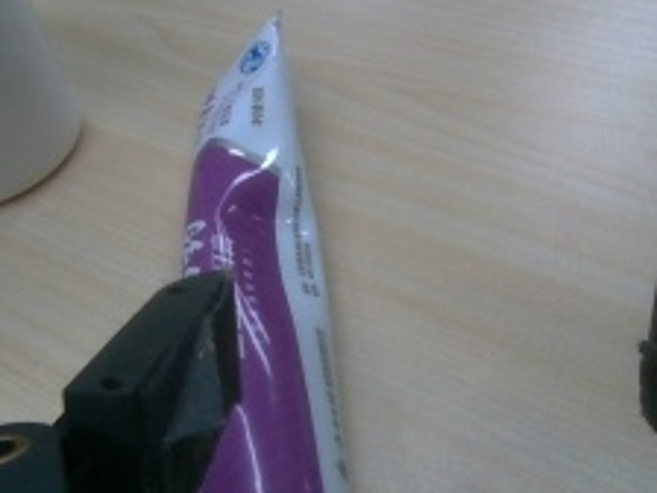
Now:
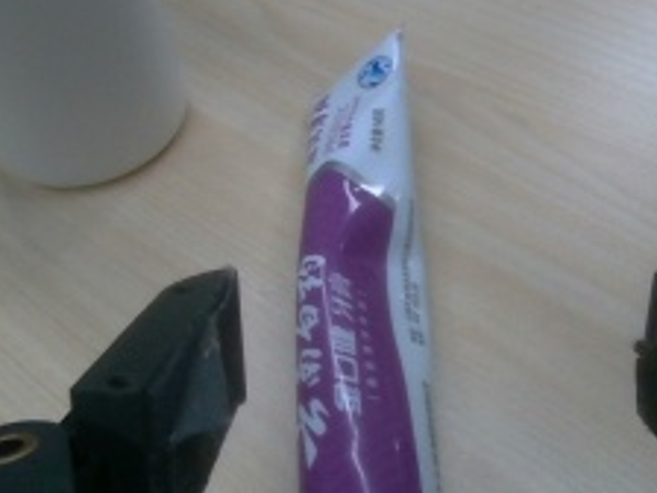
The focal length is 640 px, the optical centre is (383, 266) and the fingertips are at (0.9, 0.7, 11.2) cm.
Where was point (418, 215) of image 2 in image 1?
[309, 183]
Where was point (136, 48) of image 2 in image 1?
[12, 59]
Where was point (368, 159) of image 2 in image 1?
[249, 133]
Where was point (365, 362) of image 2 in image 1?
[248, 310]
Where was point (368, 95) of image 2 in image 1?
[249, 79]
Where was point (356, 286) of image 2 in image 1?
[239, 244]
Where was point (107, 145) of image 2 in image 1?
out of view
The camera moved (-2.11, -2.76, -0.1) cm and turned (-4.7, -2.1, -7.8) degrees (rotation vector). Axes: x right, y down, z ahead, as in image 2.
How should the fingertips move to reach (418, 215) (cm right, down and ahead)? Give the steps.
Same point in image 1: (309, 183)
Lens distortion: small
With the camera's turn undone = (309, 183) rotated by (4.7, 2.1, 7.8) degrees = (347, 122)
Disparity in y = 122 − 215 = -93 px
Pixels from centre = 122 − 266 = -144 px
Depth = (focal length × move down − pixels from centre × move ahead) / disparity = (640 × (-2.76) − (-144) × (-0.1)) / (-93) = (-1766.4 − 14.4) / (-93) = -1780.8 / (-93) = 19.1 cm
Right of the camera = (x − centre x) × depth / focal length = (418 − 383) × 19.1 / 640 = 1.0 cm
Down from the camera = (y − centre y) × depth / focal length = (215 − 266) × 19.1 / 640 = -1.5 cm
From the fingertips = (right, down, depth) − fingertips = (1.0, -1.5, 19.1) − (0.9, 0.7, 11.2) = (0.1, -2.2, 7.9) cm
Between the fingers? no
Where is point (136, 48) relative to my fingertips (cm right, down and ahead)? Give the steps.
Same point in image 1: (12, 59)
Lens distortion: small
With the camera's turn undone = (12, 59) rotated by (4.7, 2.1, 7.8) degrees = (66, -44)
Disparity in y = -44 − 48 = -92 px
Pixels from centre = -44 − 266 = -310 px
Depth = (focal length × move down − pixels from centre × move ahead) / disparity = (640 × (-2.76) − (-310) × (-0.1)) / (-92) = (-1766.4 − 31) / (-92) = -1797.4 / (-92) = 19.5 cm
Right of the camera = (x − centre x) × depth / focal length = (136 − 383) × 19.5 / 640 = -7.5 cm
Down from the camera = (y − centre y) × depth / focal length = (48 − 266) × 19.5 / 640 = -6.6 cm
From the fingertips = (right, down, depth) − fingertips = (-7.5, -6.6, 19.5) − (0.9, 0.7, 11.2) = (-8.4, -7.3, 8.3) cm
Between the fingers? no
